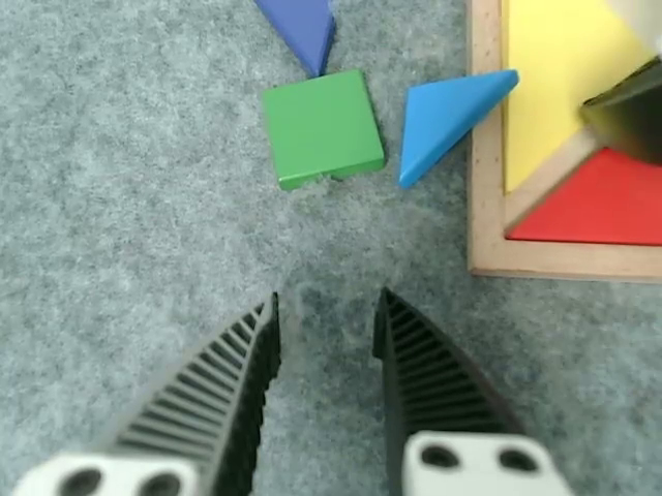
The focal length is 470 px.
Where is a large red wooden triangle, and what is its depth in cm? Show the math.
Position in the image: (610, 202)
Edges: (584, 242), (587, 160)
Size in pixels = √((587 - 584)² + (242 - 160)²) = 82 px
Actual size ≈ 2.6 cm
Depth = focal length · actual size / size in pixels = 470 · 2.6 / 82 = 14.9 cm
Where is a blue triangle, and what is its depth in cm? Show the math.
Position in the image: (445, 109)
Edges: (418, 86), (464, 134)
Size in pixels = √((464 - 418)² + (134 - 86)²) = 66 px
Actual size ≈ 2.2 cm
Depth = focal length · actual size / size in pixels = 470 · 2.2 / 66 = 15.7 cm
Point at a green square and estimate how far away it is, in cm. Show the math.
Position in the image: (323, 131)
Edges: (270, 141), (374, 117)
Size in pixels = √((374 - 270)² + (141 - 117)²) = 107 px
Actual size ≈ 3.5 cm
Depth = focal length · actual size / size in pixels = 470 · 3.5 / 107 = 15.4 cm
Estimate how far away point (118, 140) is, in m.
0.17
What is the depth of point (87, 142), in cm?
17.2
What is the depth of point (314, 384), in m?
0.15
